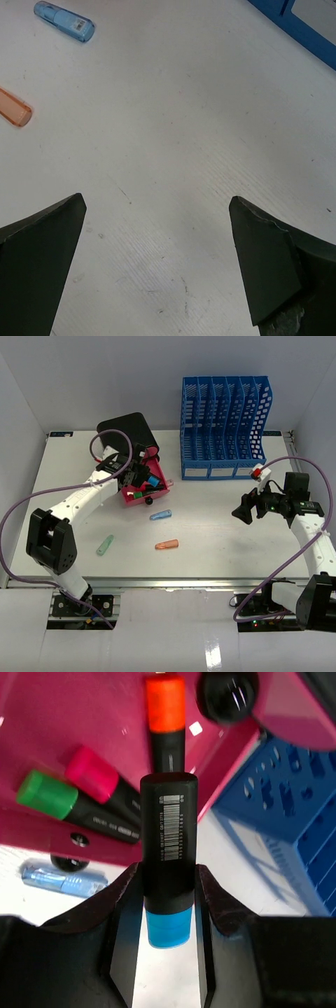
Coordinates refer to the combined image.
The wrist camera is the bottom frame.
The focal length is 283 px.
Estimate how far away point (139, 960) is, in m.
0.398
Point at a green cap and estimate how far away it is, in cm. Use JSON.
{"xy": [47, 795], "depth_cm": 19.1}
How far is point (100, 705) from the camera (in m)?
0.189
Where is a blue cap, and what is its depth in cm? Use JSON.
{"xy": [169, 929], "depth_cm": 14.7}
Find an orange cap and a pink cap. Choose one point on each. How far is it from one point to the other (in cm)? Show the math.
Orange cap: at (165, 703), depth ≈ 18.8 cm
Pink cap: at (92, 773), depth ≈ 19.7 cm
Difference across the image ≈ 6.9 cm
Depth difference = 19.7 - 18.8 = 0.9 cm
Straight-line distance = √(difference across the image² + depth difference²) = √(6.9² + 0.9²) = 7.0 cm
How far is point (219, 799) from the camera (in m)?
0.358
